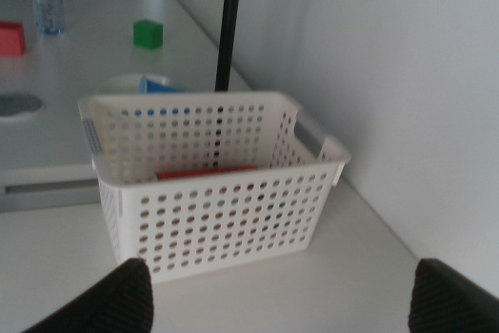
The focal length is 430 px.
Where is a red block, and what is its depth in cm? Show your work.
Location: (8, 37)
Endpoints: (5, 22), (10, 56)
Apparent size = sqrt((10 - 5)^2 + (56 - 22)^2) = 34 px
Actual size: about 6.6 cm
Distance = focal length * actual size / apparent size = 430 * 6.6 / 34 = 83.5 cm
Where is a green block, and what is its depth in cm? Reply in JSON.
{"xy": [148, 33], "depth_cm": 100.1}
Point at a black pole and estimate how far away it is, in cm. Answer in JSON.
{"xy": [228, 43], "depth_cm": 56.9}
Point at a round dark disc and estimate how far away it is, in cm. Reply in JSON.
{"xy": [10, 103], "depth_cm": 71.2}
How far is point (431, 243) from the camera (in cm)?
58.1
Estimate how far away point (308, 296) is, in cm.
50.7
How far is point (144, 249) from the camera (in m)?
0.433
